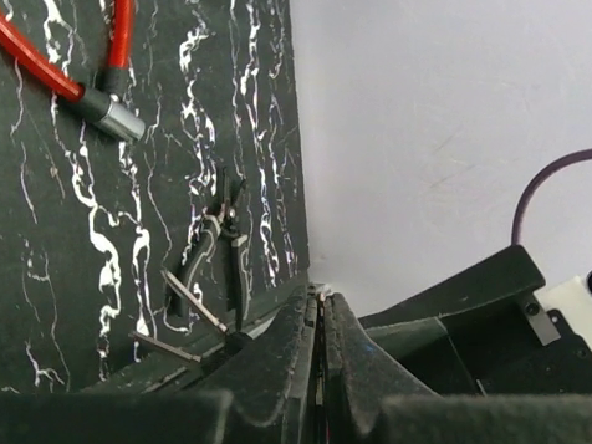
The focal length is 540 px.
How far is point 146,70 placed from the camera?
0.47 metres

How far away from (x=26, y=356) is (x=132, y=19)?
269 mm

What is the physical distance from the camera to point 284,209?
27.76 inches

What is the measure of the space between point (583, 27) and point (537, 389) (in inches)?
21.42

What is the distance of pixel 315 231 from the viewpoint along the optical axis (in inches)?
31.49

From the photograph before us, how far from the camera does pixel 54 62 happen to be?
389 mm

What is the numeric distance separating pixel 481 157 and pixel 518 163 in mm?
45

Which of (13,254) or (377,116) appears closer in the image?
(13,254)

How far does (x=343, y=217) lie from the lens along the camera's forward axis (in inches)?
30.66

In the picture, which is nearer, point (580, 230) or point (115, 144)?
point (115, 144)

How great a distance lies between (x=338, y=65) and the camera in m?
0.75

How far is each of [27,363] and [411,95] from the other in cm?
54.7

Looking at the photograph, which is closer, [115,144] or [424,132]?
[115,144]

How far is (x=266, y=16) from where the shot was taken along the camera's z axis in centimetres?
67.0

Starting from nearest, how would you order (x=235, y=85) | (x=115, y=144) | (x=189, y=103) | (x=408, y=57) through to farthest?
1. (x=115, y=144)
2. (x=189, y=103)
3. (x=235, y=85)
4. (x=408, y=57)

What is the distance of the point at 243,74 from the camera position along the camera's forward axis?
61.8cm

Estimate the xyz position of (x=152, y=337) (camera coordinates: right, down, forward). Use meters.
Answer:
(-0.124, 0.101, 0.473)

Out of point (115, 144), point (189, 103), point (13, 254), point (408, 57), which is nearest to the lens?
point (13, 254)

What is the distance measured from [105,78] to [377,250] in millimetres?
457

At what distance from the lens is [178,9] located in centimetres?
51.4

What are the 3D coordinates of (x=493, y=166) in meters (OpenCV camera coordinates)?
(0.254, -0.072, 0.679)

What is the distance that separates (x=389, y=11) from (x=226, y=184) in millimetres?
335

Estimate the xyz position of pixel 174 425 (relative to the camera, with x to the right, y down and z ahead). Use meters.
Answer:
(-0.007, 0.012, 0.033)
